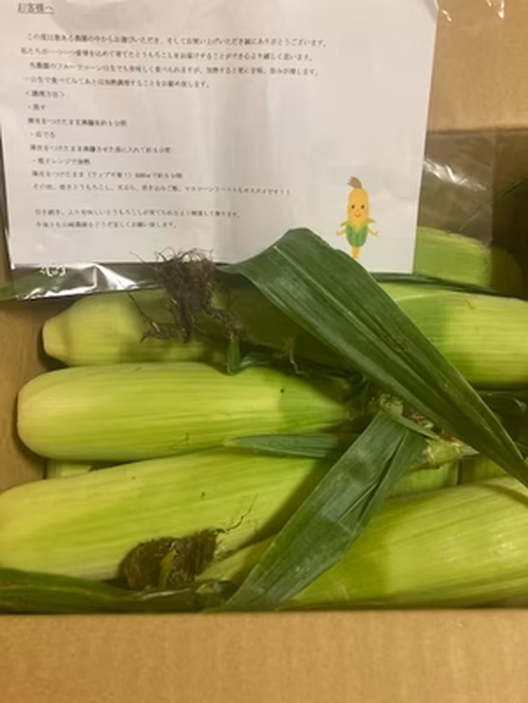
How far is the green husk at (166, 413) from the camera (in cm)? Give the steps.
Endpoints: (17, 430), (354, 404)
Actual size ≈ 21.8 cm
Size in the image = √((354 - 17)² + (430 - 404)²) = 338 px
Focal length ≈ 570 px
Distance = focal length · actual size / size in the image = 570 · 21.8 / 338 = 36.8 cm
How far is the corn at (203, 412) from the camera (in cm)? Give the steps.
Endpoints: (16, 420), (342, 397)
Actual size ≈ 21.0 cm
Size in the image = √((342 - 16)² + (420 - 397)²) = 327 px
Distance = focal length · actual size / size in the image = 570 · 21.0 / 327 = 36.6 cm
